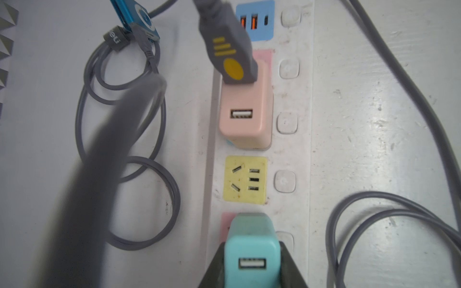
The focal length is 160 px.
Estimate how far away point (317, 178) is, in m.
0.144
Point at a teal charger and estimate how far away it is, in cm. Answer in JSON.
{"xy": [252, 247], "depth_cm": 7.4}
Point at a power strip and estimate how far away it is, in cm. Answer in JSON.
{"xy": [285, 206], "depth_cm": 12.7}
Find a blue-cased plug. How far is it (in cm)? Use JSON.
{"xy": [132, 13], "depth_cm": 15.8}
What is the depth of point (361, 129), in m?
0.142
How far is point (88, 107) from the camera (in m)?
0.212
